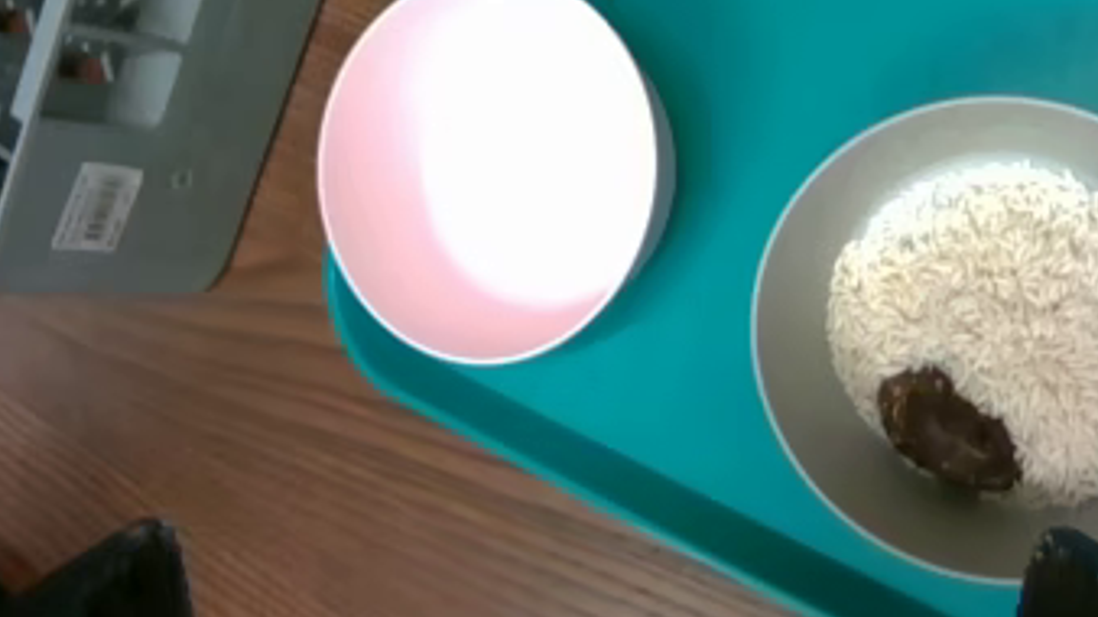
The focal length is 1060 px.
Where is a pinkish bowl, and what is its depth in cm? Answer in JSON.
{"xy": [495, 141], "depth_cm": 35.9}
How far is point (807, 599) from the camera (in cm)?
31.1
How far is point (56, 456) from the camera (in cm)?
46.9
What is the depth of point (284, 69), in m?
0.405
